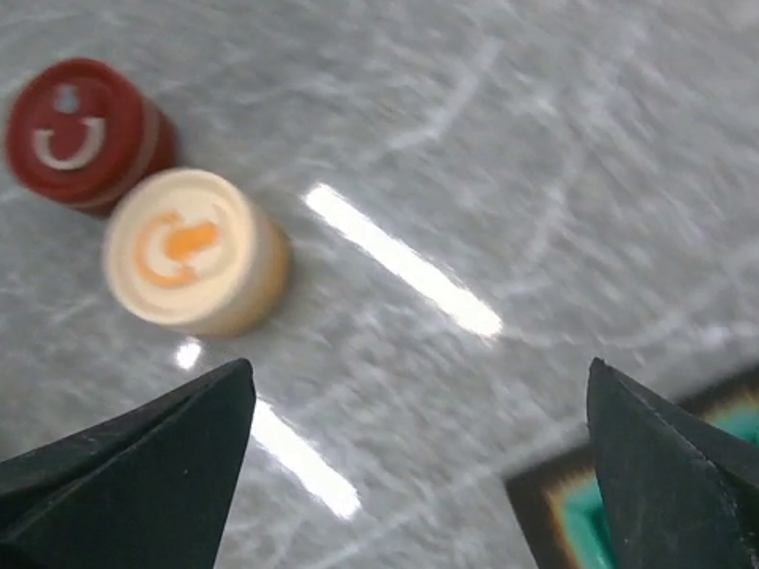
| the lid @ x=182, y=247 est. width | 12cm. |
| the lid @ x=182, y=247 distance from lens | 44cm. |
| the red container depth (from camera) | 48cm. |
